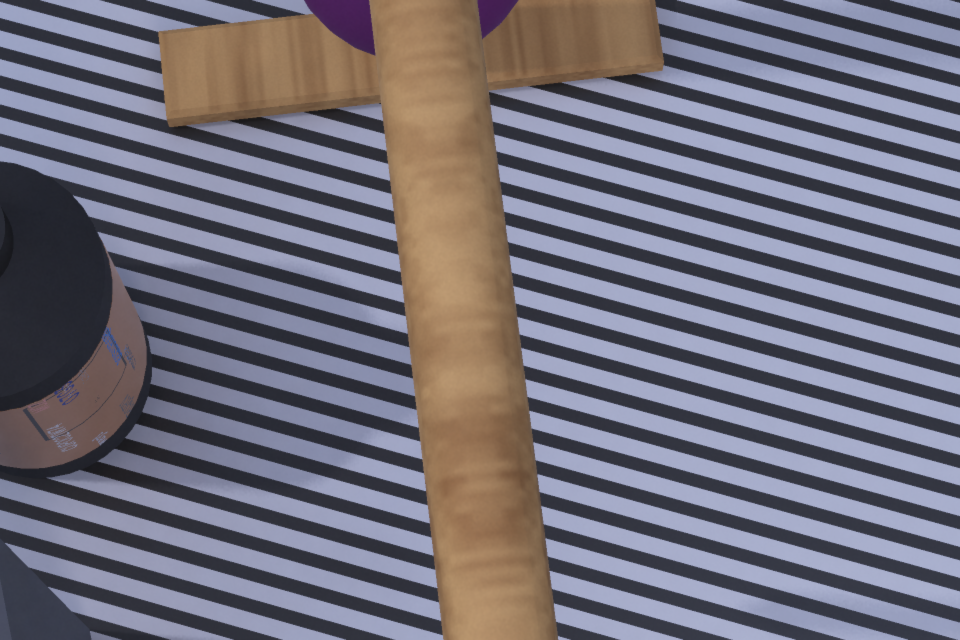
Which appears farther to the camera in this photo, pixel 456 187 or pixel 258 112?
pixel 258 112

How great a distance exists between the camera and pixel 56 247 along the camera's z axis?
0.745 m

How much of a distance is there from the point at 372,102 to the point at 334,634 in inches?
6.76

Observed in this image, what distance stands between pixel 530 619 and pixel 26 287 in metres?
0.272

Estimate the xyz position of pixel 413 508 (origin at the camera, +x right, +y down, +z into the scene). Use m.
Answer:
(-0.021, 0.059, 0.850)

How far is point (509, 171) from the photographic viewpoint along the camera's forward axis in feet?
2.880

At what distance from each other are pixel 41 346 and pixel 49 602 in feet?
0.238

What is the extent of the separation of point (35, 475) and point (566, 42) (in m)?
0.217

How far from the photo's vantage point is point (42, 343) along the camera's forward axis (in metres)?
0.745

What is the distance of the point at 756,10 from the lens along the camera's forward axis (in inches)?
35.10

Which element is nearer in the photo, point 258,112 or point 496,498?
point 496,498

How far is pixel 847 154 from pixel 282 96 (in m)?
0.182

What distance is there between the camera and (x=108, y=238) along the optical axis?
2.864 feet

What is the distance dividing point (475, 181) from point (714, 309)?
348 millimetres

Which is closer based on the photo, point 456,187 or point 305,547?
point 456,187

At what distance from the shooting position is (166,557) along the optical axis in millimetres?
846

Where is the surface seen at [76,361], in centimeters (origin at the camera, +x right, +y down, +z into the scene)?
(-11.2, 1.2, 75.9)

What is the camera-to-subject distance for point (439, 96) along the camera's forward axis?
1.739ft

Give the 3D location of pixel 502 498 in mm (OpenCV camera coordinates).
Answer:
(4, 33, 510)

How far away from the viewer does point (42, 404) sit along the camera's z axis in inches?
30.31

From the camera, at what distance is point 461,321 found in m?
0.518
